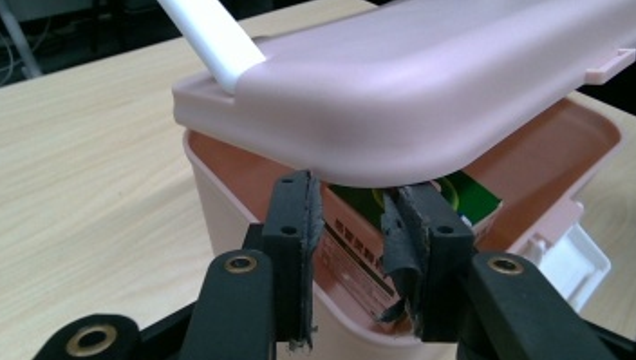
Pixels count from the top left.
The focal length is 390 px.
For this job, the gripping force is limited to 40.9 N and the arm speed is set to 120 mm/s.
**Question:** Give an estimate of the distance between the packet near column 465, row 199 and the lid near column 438, row 84.
**Answer:** 16.4 cm

**Question:** Between the packet near column 465, row 199 and the surface at column 187, row 181, which is at greater depth?
**Answer:** the surface at column 187, row 181

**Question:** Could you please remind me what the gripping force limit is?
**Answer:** The gripping force limit is 40.9 N.

**Question:** How distant is the surface at column 187, row 181 from the surface at column 261, row 22?
**Answer:** 36.2 cm

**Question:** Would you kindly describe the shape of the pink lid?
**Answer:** The lid is roughly rectangular with rounded corners.

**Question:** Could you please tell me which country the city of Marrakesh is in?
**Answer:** Marrakesh is in Morocco.

**Question:** camera to the lid near column 438, row 84 distance pls
**Answer:** 9.8 cm

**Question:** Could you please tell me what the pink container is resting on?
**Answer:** The pink container is resting on a light wooden table.

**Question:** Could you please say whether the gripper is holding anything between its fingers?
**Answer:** The gripper's black fingers are apart, and they don't appear to be holding anything between them.

